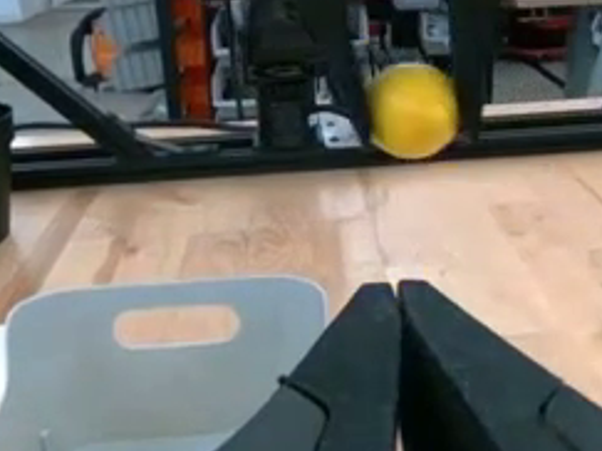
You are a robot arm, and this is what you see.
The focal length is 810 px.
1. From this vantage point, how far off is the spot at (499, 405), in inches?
3in.
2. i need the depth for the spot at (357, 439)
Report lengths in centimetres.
6cm.
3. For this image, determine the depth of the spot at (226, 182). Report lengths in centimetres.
69cm.
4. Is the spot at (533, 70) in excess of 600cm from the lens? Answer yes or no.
No.
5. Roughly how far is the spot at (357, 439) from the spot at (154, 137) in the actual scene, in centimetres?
71cm.
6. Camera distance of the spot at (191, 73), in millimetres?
2453mm.
